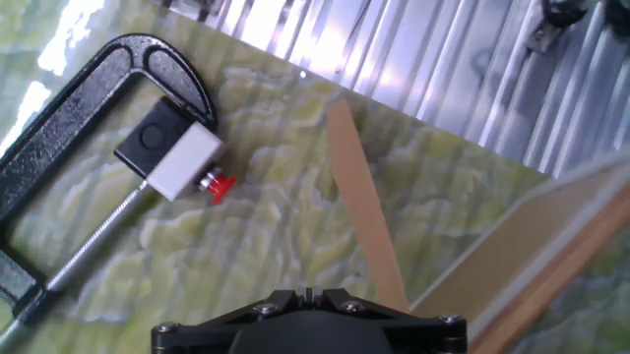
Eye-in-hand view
* **real distance pixel [211, 226] to pixel [381, 42]:** 28.4 cm
* **pixel [211, 226] depth value:** 48.5 cm
* **pixel [209, 107] depth (from camera):** 46.5 cm
* **more distant: pixel [311, 130] or pixel [160, 126]:** Pixel [311, 130]
* **pixel [409, 228] depth estimate:** 51.4 cm
* **direct distance pixel [160, 126]–pixel [409, 228]:** 29.2 cm
